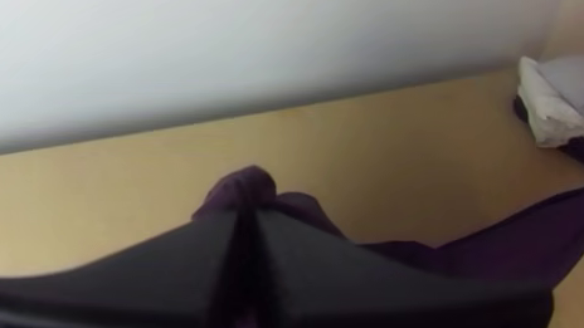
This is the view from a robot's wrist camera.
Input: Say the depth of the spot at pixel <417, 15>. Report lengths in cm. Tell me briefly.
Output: It's about 78.7 centimetres away.
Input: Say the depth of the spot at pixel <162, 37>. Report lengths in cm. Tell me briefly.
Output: It's about 61.4 centimetres away.
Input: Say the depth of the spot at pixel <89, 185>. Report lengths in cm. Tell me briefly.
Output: It's about 51.3 centimetres away.
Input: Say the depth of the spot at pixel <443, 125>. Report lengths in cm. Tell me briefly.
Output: It's about 70.7 centimetres away.
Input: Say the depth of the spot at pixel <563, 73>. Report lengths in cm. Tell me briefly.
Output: It's about 67.1 centimetres away.
